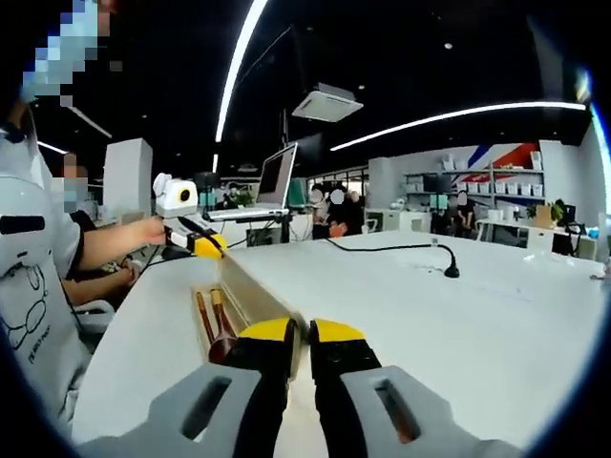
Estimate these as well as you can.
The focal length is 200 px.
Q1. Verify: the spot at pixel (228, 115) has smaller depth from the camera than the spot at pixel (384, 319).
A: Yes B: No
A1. B

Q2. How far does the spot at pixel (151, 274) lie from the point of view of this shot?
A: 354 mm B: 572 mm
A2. A

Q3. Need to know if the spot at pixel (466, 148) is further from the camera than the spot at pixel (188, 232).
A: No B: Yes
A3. B

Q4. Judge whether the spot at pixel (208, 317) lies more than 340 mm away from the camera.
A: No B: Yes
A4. A

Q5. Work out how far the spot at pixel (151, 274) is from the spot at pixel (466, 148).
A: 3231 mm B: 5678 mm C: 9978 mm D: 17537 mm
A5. B

